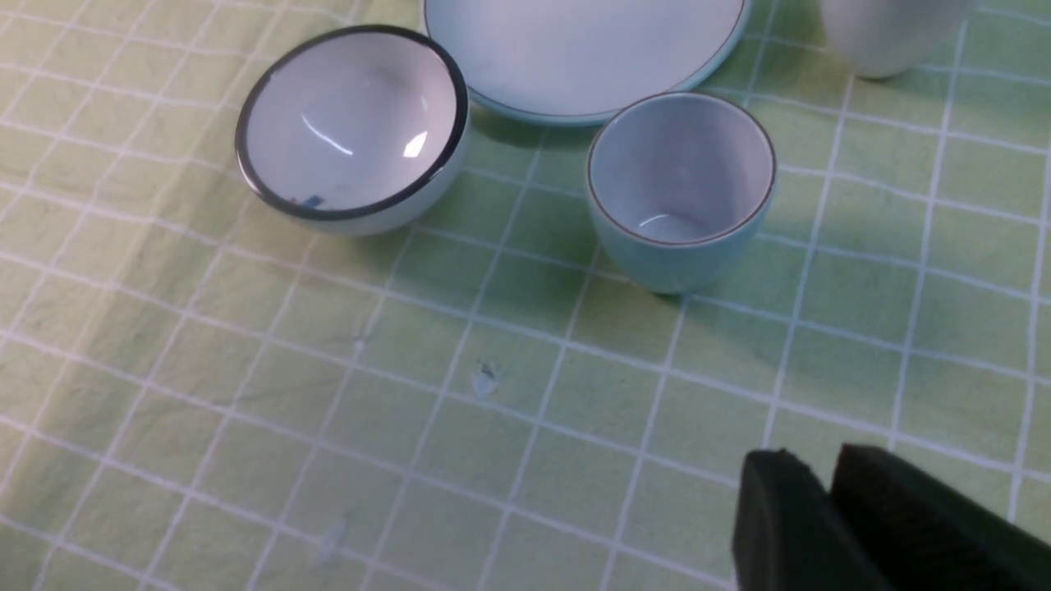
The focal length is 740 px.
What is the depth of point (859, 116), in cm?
37.8
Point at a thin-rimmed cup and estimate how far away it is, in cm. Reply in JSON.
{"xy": [680, 157], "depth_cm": 33.2}
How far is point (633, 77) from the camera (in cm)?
39.9
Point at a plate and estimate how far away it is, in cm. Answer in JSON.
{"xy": [560, 58], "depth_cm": 41.2}
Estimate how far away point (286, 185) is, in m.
0.36
